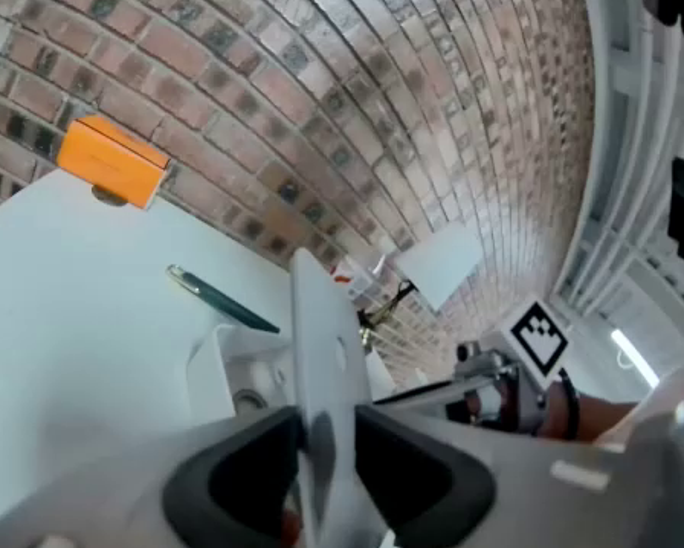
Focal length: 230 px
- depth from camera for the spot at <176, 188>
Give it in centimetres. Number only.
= 35.4
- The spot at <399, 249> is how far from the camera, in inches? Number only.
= 28.4
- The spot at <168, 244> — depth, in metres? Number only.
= 0.281
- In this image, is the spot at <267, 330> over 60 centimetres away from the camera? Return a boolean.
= False
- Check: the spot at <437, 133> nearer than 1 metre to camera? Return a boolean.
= True
